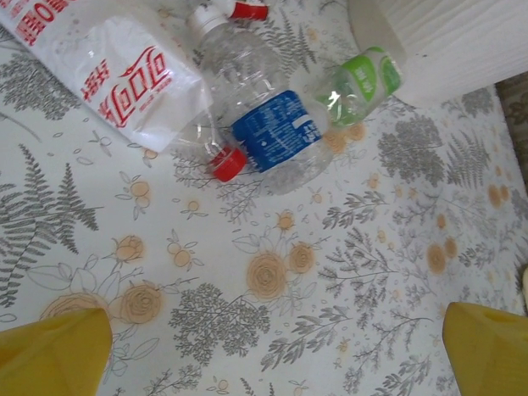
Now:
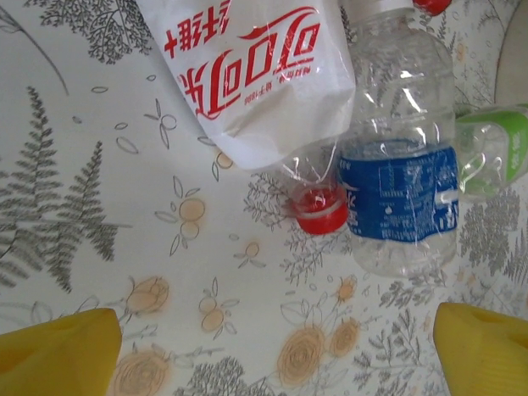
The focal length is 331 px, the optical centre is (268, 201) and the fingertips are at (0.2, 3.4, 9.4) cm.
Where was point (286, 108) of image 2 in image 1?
[168, 105]
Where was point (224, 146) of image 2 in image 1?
[139, 140]
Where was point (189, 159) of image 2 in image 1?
[126, 159]
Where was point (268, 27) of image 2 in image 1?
[134, 66]
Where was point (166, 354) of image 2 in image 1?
[155, 285]
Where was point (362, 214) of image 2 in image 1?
[255, 155]
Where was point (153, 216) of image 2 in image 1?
[115, 198]
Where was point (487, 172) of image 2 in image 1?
[347, 102]
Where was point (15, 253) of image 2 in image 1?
[39, 235]
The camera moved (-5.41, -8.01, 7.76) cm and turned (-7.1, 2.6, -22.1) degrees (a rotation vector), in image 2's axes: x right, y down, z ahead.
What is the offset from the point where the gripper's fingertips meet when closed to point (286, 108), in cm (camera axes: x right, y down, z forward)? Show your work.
Match in image 1: (168, 105)
Lens distortion: small
Without the rotation = (168, 105) rotated by (7.1, -2.6, 22.1) degrees = (201, 22)
Parallax in y = 22 - 108 = -86 px
Pixels from centre = 22 - 201 = -179 px
Depth = (focal length × move down - pixels from centre × move ahead) / parallax = (331 × (-8.01) - (-179) × 7.76) / (-86) = (-2651.31 - (-1389.04)) / (-86) = -1262.27 / (-86) = 14.7 cm
Right of the camera = (x - centre x) × depth / focal length = (286 - 268) × 14.7 / 331 = 0.8 cm
Down from the camera = (y - centre y) × depth / focal length = (108 - 201) × 14.7 / 331 = -4.1 cm
From the fingertips = (right, down, depth) - fingertips = (0.8, -4.1, 14.7) - (0.2, 3.4, 9.4) = (0.6, -7.5, 5.3) cm
Between the fingers? no
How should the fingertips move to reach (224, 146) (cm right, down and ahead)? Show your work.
Match in image 1: (139, 140)
Lens distortion: small
Without the rotation = (139, 140) rotated by (7.1, -2.6, 22.1) degrees = (159, 46)
Parallax in y = 46 - 146 = -100 px
Pixels from centre = 46 - 201 = -155 px
Depth = (focal length × move down - pixels from centre × move ahead) / parallax = (331 × (-8.01) - (-155) × 7.76) / (-100) = (-2651.31 - (-1202.8)) / (-100) = -1448.51 / (-100) = 14.5 cm
Right of the camera = (x - centre x) × depth / focal length = (224 - 268) × 14.5 / 331 = -1.9 cm
Down from the camera = (y - centre y) × depth / focal length = (146 - 201) × 14.5 / 331 = -2.4 cm
From the fingertips = (right, down, depth) - fingertips = (-1.9, -2.4, 14.5) - (0.2, 3.4, 9.4) = (-2.1, -5.8, 5.1) cm
Between the fingers? no
